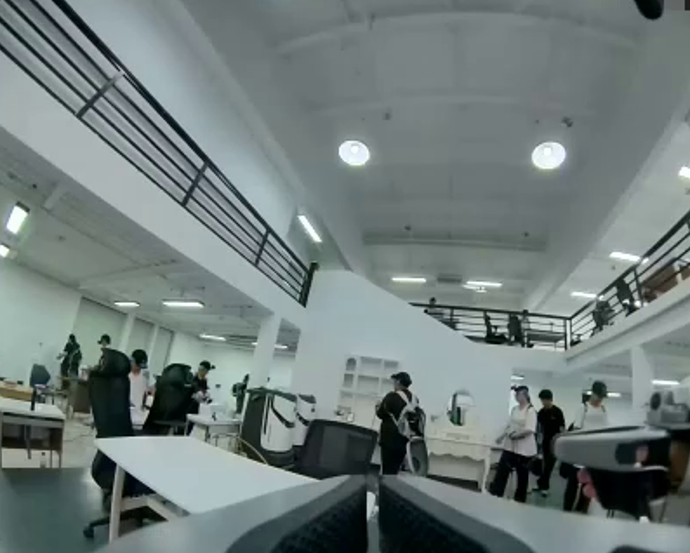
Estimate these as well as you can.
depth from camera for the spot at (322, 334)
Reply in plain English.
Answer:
From the lens, the spot at (322, 334) is about 5.03 m away.
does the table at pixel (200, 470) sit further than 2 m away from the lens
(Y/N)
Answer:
N
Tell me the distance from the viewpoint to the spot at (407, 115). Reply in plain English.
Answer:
The estimated depth of the spot at (407, 115) from the camera is 4.71 m.
